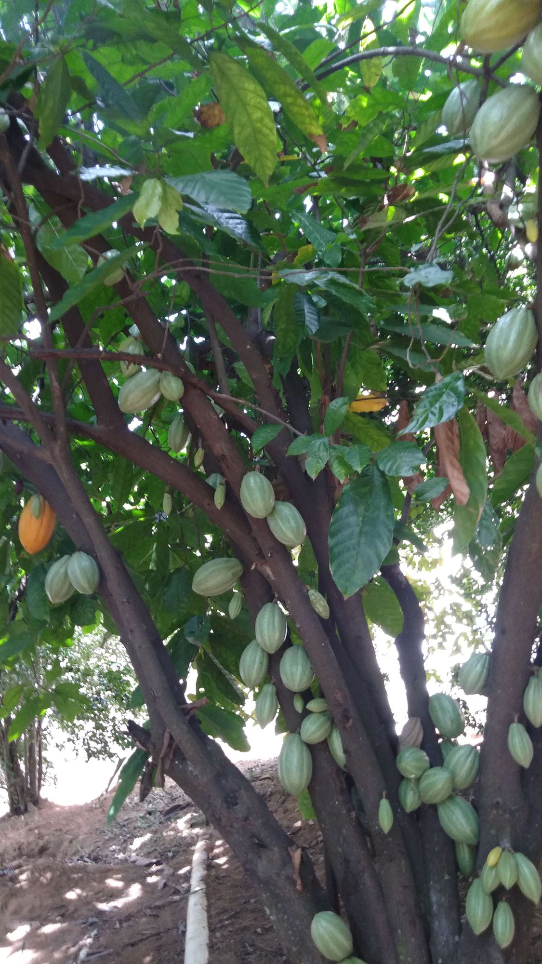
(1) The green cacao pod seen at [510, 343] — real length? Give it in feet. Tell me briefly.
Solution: About 0.5 feet.
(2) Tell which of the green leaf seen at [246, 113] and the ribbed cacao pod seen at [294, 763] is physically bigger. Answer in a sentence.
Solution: bigger is the green leaf
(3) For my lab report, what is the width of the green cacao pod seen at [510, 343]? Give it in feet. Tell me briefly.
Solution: Best guess: 0.3 feet.
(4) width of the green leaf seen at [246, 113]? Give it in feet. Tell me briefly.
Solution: Just about 0.3 feet.
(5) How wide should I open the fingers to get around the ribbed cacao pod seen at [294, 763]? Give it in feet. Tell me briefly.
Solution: Looks like 0.3 feet.
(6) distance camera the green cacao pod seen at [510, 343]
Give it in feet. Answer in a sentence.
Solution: It's roughly 6.3 feet from the lens.
